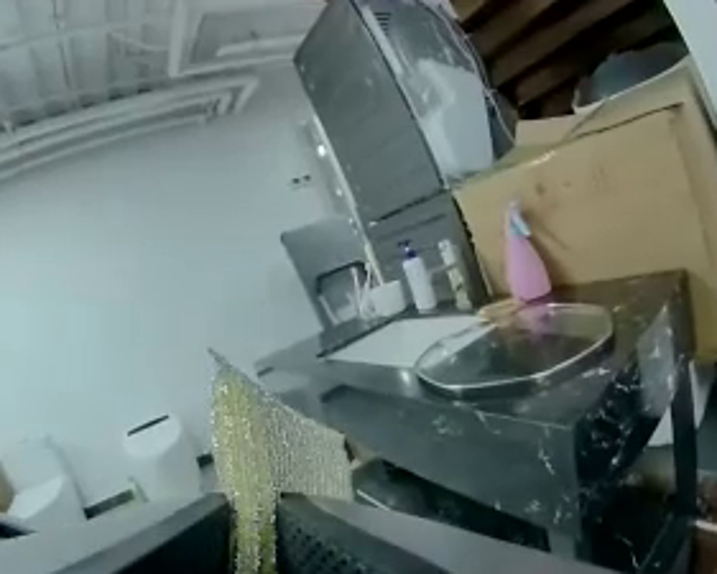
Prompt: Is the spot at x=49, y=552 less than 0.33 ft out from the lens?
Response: yep

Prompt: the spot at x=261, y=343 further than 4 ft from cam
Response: yep

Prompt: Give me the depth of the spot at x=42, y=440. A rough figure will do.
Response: approx. 6 ft

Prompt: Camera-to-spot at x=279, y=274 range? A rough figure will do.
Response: approx. 10 ft

